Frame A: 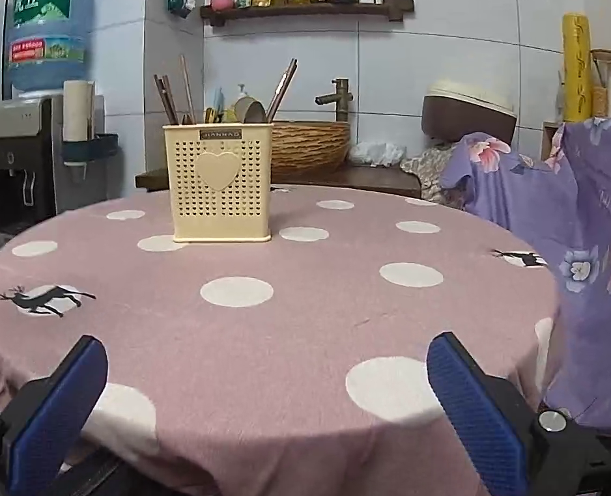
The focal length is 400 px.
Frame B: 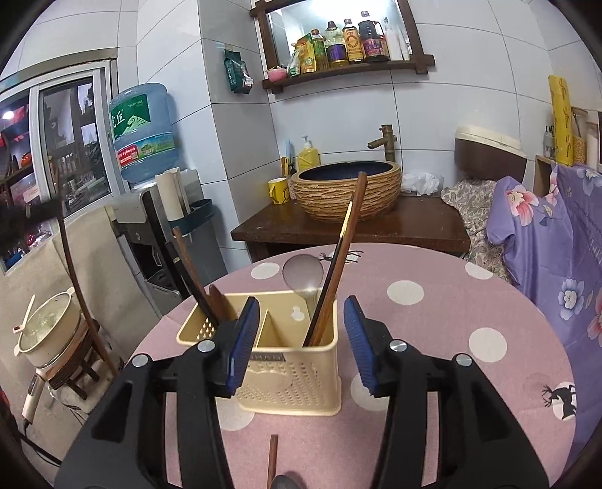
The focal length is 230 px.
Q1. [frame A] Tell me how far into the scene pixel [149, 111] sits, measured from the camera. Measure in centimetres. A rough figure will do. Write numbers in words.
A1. One hundred ten centimetres.

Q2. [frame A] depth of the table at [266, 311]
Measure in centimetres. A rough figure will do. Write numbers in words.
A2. Thirty-four centimetres.

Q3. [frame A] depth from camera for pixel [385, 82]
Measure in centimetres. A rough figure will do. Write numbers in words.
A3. One hundred twenty-eight centimetres.

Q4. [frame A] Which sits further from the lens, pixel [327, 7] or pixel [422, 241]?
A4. Pixel [327, 7].

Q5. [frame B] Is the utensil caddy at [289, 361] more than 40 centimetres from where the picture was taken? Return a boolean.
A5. False

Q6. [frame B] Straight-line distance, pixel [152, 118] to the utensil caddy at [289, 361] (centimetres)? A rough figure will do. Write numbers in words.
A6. Eighty-nine centimetres.

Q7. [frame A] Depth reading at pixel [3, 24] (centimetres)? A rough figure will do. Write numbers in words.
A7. Eighty-nine centimetres.

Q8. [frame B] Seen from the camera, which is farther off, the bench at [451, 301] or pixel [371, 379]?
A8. The bench at [451, 301].

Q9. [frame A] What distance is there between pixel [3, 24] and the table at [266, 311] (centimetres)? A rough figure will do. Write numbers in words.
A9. One hundred thirty-six centimetres.

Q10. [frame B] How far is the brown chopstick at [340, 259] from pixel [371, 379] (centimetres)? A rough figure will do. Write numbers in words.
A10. Twelve centimetres.

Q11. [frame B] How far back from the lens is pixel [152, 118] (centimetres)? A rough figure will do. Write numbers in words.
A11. Sixty-two centimetres.

